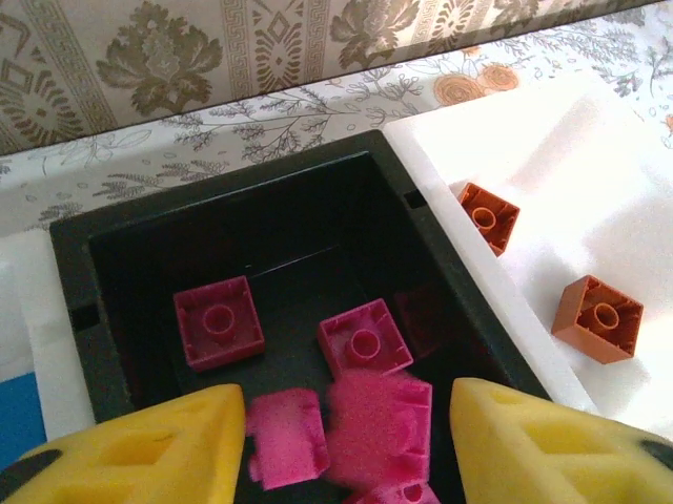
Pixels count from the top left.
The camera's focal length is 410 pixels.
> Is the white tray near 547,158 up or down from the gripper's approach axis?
Go up.
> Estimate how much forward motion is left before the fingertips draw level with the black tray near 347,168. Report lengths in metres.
Still 0.086 m.
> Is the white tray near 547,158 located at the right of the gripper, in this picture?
Yes
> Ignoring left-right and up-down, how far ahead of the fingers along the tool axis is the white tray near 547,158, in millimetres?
Around 158 mm to go.
